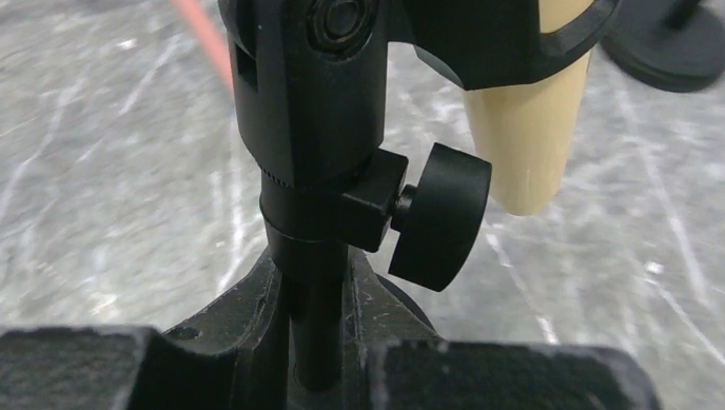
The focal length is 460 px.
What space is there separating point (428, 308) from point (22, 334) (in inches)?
9.53

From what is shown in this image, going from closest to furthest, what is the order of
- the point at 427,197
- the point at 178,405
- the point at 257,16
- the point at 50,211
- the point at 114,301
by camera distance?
the point at 178,405 → the point at 257,16 → the point at 427,197 → the point at 114,301 → the point at 50,211

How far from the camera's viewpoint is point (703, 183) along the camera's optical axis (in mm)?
320

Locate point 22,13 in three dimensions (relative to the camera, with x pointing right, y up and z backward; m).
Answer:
(-0.274, 0.155, -0.348)

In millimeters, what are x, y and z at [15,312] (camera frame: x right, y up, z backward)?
(-191, -59, -239)

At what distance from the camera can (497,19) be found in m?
0.085

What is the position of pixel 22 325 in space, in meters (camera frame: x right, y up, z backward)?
(-0.184, -0.065, -0.237)

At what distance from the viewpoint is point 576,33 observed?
9.7cm

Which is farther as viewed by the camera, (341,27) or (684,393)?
(684,393)

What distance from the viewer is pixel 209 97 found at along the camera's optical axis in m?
0.322

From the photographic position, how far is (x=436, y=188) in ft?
0.301

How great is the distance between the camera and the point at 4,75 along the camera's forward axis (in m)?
0.316

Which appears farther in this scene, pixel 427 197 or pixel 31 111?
pixel 31 111

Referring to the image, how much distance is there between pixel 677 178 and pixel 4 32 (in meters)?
0.509

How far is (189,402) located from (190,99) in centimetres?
32.2

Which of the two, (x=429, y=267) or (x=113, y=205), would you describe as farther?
(x=113, y=205)

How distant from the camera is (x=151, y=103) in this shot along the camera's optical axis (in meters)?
0.315

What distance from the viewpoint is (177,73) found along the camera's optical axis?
0.330 meters

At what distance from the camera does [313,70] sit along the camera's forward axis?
0.230ft

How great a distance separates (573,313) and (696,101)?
0.710ft

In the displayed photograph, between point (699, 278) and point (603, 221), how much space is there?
0.204 ft

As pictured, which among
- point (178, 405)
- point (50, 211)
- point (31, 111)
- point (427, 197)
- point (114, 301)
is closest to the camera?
point (178, 405)

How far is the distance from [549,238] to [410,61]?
0.168m
